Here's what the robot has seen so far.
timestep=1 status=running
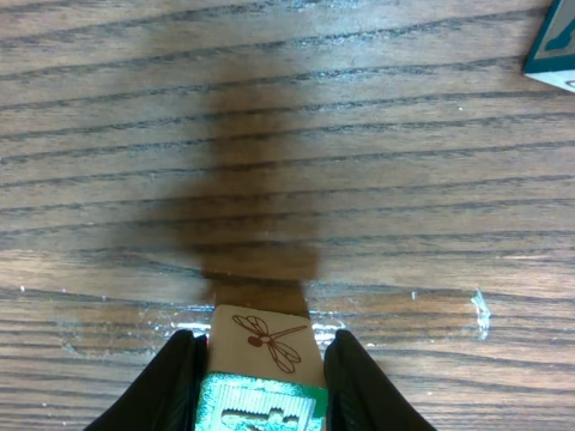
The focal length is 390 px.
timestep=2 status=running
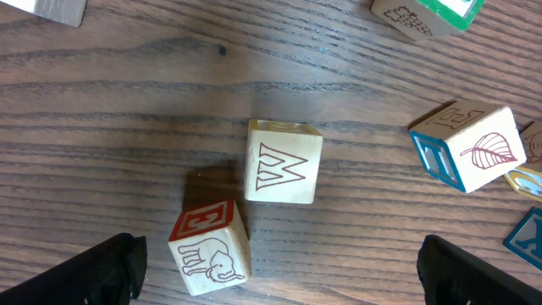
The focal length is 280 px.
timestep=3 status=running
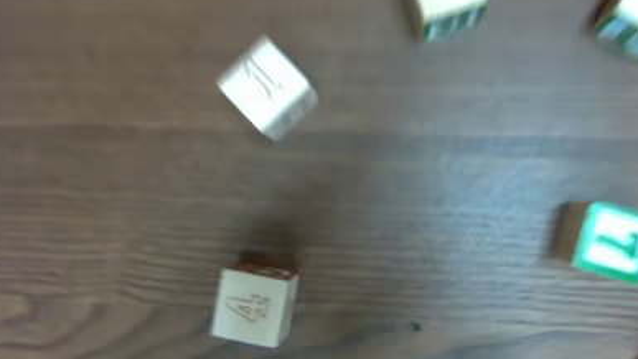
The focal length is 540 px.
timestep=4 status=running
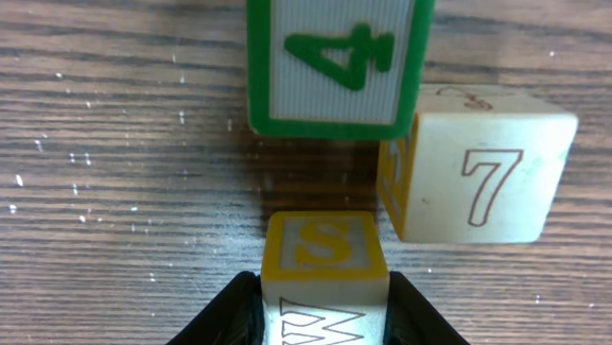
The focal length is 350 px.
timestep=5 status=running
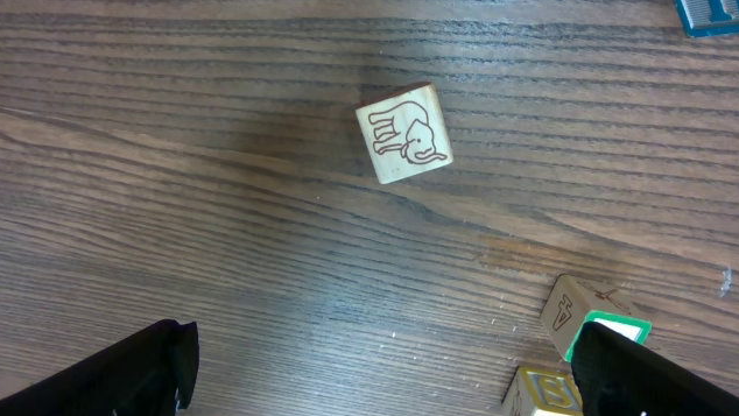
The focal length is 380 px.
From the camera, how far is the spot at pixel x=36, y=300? 20.5 cm
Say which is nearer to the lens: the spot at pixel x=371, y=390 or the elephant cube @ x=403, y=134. The elephant cube @ x=403, y=134
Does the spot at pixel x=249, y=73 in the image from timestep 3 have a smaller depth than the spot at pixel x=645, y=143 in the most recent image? No
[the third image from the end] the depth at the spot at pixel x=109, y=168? 28.0 cm
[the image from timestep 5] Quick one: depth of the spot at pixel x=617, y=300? 17.6 cm
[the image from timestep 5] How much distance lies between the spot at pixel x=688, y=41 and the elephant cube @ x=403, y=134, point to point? 12.6 cm
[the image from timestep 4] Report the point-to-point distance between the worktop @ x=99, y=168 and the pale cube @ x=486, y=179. 10.0 cm
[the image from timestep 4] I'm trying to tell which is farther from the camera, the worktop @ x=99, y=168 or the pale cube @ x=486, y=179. The worktop
